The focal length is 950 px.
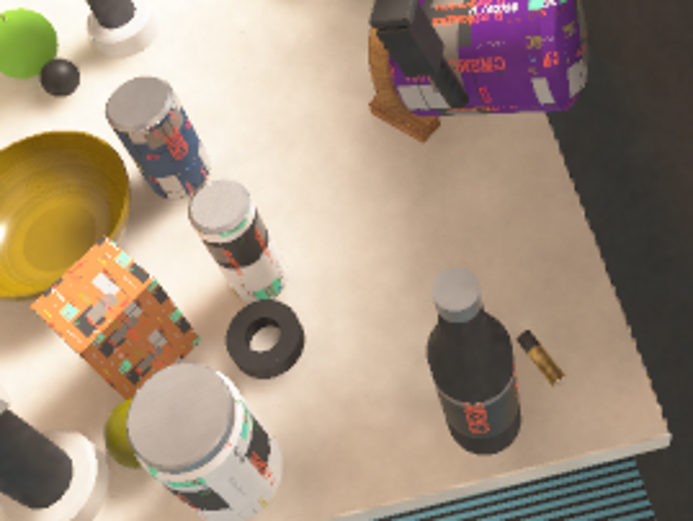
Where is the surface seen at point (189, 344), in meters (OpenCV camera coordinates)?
(-0.139, 0.073, 0.866)

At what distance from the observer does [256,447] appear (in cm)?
73.3

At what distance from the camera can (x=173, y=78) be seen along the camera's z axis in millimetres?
1041

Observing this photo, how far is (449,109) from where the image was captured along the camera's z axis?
600mm

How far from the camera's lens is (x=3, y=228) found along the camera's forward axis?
0.969 metres

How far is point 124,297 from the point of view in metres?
0.771

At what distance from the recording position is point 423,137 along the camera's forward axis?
0.927 m

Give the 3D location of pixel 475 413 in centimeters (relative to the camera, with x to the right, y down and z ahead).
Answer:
(9.2, 10.8, 69.8)

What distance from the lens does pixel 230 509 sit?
757 mm

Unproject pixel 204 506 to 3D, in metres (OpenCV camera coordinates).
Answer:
(-0.105, 0.181, 0.744)

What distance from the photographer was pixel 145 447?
2.247ft

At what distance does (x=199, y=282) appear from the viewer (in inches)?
35.73
